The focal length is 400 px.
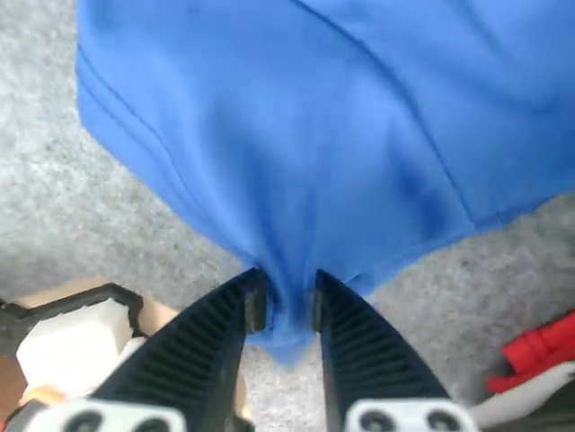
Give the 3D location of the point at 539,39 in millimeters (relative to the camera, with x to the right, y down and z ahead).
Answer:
(70, -51, 116)

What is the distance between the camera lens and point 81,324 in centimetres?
18.1

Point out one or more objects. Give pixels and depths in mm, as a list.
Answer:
- red collar (539, 350): 167 mm
- blue shirt (314, 117): 121 mm

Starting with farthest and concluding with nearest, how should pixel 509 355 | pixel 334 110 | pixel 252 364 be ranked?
pixel 252 364, pixel 509 355, pixel 334 110

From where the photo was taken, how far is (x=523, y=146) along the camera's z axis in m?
0.127

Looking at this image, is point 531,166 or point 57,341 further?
point 57,341

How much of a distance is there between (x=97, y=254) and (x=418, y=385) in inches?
5.71

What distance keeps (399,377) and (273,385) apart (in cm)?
13.9

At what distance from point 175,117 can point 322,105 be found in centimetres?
4.4

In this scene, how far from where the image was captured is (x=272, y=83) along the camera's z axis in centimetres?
11.8

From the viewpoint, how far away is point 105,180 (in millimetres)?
157

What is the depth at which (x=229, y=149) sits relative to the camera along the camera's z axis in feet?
0.409

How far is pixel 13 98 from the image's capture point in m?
0.143

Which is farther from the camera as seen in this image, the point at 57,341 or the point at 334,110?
the point at 57,341

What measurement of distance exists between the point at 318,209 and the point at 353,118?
32 millimetres

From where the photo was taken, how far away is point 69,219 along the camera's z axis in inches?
6.62

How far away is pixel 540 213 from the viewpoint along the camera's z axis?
14.4 centimetres

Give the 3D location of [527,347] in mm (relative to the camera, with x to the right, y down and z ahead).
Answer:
(97, 55, 171)
